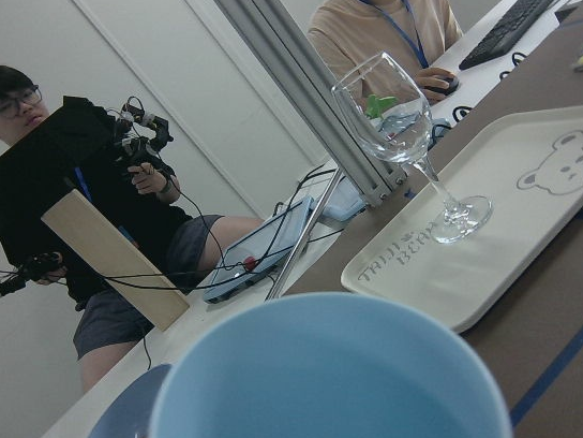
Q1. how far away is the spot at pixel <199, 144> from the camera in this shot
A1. 2.52m

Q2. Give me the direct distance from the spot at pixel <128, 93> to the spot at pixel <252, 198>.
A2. 0.80m

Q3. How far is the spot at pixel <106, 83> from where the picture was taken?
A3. 2.34m

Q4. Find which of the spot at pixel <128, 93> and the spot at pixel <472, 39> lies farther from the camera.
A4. The spot at pixel <128, 93>

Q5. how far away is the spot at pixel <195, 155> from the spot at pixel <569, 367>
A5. 2.35m

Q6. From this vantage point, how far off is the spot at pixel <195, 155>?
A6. 2.53m

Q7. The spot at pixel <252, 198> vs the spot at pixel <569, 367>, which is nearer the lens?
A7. The spot at pixel <569, 367>

